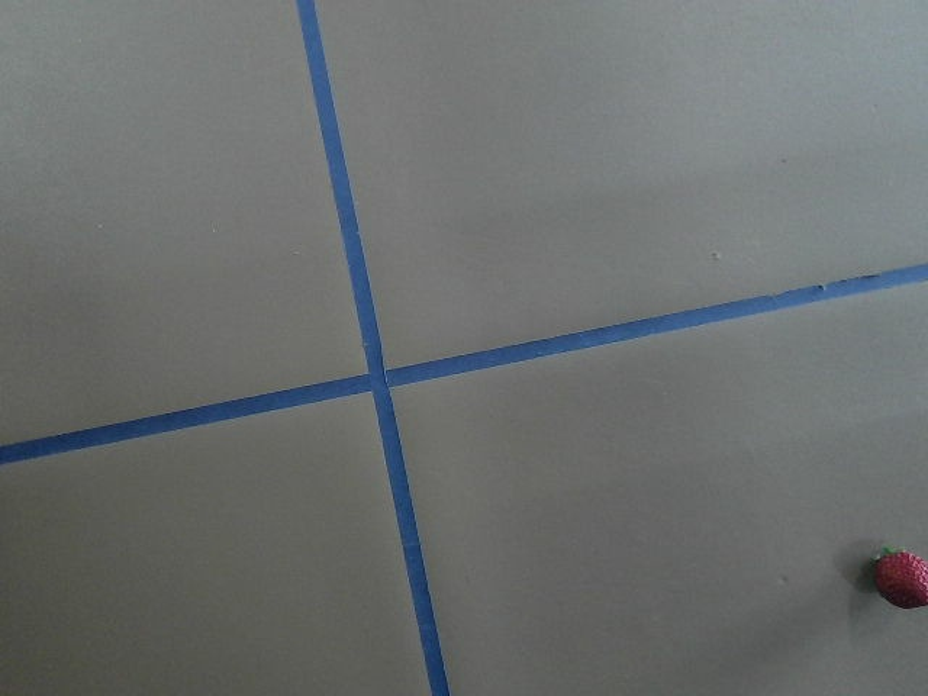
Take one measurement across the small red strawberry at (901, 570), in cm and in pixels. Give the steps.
Physical size ≈ 3.0 cm
Edges: (901, 550), (901, 606)
Size in pixels = 606 − 550 = 56 px
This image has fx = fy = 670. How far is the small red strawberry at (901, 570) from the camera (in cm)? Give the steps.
Depth = focal length × physical size ÷ size in pixels = 670 × 3.0 ÷ 56 = 35.9 cm
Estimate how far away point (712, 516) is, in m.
0.387
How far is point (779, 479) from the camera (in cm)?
39.0
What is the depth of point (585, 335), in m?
0.386
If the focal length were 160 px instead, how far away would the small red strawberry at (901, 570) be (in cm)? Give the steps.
Depth = focal length × physical size ÷ size in pixels = 160 × 3.0 ÷ 56 = 8.6 cm
